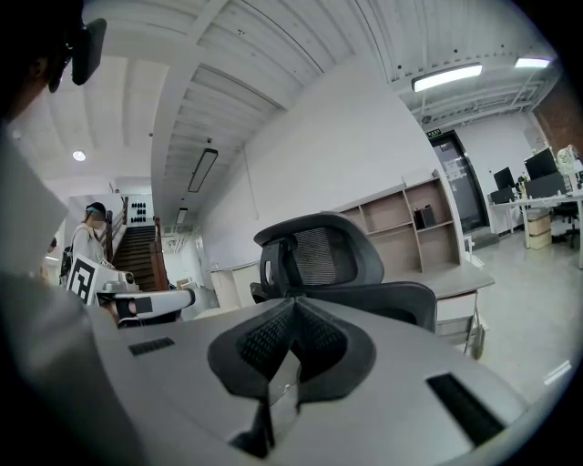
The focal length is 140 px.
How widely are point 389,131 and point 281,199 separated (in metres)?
1.14

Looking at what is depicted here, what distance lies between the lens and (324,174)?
111.2 centimetres

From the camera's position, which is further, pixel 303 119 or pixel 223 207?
pixel 223 207

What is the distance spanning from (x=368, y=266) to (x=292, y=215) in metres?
1.16

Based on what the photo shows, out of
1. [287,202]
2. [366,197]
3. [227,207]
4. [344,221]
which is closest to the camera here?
[344,221]

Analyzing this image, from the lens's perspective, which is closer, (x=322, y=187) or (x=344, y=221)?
(x=344, y=221)

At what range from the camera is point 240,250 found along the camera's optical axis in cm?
198.7

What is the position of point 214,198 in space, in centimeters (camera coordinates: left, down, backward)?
(160.7, -64.8, -246.9)

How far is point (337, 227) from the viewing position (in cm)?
23.8

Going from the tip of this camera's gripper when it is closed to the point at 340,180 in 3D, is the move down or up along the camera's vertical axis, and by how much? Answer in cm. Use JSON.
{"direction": "up", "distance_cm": 46.0}

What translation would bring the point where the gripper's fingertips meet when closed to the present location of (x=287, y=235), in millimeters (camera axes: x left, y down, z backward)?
(9, -45, -175)

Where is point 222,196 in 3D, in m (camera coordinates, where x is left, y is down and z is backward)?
(1.294, -0.630, -2.246)

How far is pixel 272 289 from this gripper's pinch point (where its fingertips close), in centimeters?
15.9

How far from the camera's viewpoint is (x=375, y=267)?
22.4 centimetres

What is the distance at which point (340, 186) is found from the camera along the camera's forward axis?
104.1 centimetres

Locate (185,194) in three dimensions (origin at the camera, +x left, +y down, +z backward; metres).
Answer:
(2.248, -0.759, -2.321)

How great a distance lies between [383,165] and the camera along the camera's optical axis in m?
0.82

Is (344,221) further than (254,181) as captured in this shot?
No

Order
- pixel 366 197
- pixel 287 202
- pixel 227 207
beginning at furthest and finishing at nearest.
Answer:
1. pixel 227 207
2. pixel 287 202
3. pixel 366 197

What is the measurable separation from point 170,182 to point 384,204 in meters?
3.04

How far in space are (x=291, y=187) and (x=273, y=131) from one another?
80.7 cm

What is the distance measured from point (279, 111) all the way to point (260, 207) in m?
1.23

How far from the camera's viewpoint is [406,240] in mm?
760

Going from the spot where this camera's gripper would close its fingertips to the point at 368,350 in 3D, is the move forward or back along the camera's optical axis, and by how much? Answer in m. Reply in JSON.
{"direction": "back", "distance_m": 0.059}

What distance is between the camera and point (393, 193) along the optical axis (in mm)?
781

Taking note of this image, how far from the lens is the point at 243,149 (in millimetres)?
1816

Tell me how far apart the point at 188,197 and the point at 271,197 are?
2217 millimetres
